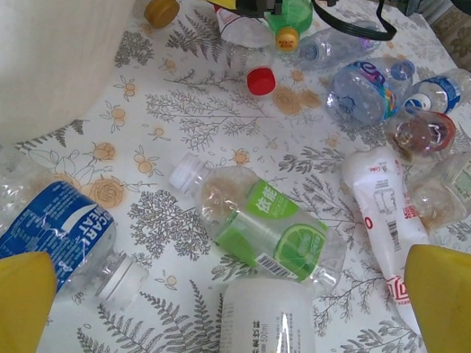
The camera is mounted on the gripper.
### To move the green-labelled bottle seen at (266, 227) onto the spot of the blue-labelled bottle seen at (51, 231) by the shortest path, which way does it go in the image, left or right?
left

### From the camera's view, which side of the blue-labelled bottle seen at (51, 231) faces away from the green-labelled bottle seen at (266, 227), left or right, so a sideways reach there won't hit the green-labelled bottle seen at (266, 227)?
left

